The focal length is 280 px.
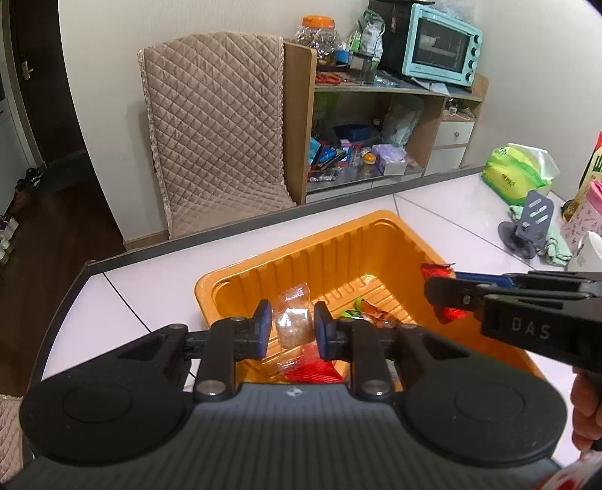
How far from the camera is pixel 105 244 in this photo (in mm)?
1353

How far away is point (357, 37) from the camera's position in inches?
35.68

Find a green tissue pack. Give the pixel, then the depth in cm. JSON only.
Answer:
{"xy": [516, 172], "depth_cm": 41.3}

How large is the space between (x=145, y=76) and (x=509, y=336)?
889 millimetres

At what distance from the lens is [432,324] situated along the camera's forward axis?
0.25 m

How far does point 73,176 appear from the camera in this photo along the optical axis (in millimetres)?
1788

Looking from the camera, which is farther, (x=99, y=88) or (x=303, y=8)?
(x=303, y=8)

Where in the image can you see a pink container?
(587, 215)

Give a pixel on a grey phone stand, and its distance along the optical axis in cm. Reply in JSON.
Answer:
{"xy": [529, 226], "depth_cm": 32.2}

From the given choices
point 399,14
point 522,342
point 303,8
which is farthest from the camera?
point 303,8

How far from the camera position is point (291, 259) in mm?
247

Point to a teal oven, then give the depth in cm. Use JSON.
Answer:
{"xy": [440, 43], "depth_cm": 80.4}

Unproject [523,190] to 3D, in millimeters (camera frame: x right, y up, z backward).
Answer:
(438, 92, -399)

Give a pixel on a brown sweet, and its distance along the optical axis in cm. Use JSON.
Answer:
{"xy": [294, 327], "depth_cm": 15.1}

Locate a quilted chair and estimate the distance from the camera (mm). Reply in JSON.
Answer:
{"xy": [215, 132], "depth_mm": 813}

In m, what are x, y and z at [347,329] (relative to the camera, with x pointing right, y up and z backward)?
(0.020, -0.035, -0.102)

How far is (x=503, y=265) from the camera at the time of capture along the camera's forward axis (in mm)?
335

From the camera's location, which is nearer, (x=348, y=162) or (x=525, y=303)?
(x=525, y=303)

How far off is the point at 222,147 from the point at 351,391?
0.90 metres

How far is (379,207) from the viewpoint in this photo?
40.6 cm

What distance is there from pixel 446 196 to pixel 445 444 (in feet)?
1.59

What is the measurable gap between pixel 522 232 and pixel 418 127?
867 mm

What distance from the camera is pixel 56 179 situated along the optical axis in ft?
5.74
